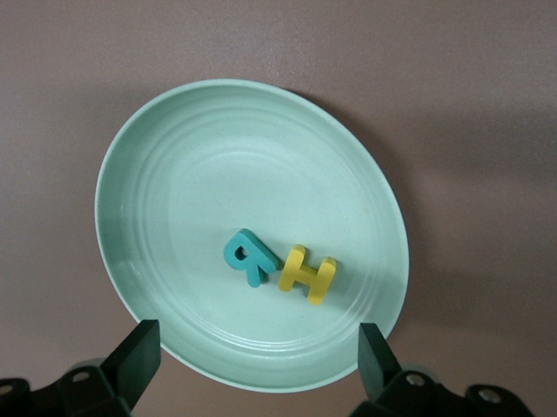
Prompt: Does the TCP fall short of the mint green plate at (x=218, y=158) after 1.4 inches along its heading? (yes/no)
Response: yes

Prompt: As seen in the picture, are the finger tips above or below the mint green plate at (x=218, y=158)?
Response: Below.

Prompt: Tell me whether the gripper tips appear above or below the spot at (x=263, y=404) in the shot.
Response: Above.

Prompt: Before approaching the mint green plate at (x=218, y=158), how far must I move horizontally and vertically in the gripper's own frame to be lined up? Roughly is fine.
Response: 3 centimeters left / 9 centimeters up.

